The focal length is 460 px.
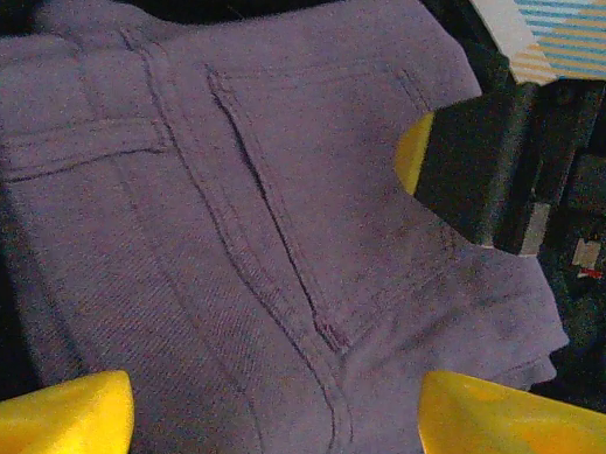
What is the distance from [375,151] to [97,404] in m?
0.18

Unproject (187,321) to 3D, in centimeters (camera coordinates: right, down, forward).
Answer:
(-3.6, 2.9, 13.9)

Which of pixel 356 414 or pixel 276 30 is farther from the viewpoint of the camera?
pixel 276 30

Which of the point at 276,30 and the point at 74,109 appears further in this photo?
the point at 276,30

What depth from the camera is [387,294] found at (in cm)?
20.3

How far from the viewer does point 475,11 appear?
1.032 ft

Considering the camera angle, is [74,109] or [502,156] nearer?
[74,109]

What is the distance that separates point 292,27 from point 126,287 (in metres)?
0.16

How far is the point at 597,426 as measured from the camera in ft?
0.23

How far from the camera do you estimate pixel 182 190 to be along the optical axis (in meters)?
0.16

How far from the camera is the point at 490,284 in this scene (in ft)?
0.79

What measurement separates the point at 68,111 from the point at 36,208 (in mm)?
33

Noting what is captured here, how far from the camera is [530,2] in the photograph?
45.8 cm

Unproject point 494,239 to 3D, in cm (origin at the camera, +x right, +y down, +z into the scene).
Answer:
(6.9, 0.5, 17.1)

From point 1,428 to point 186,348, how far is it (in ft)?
0.23

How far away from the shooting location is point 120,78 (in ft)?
0.51

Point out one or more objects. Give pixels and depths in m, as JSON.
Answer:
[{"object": "cloth", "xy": [256, 232], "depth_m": 0.174}]

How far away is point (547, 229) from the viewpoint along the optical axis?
0.556 feet
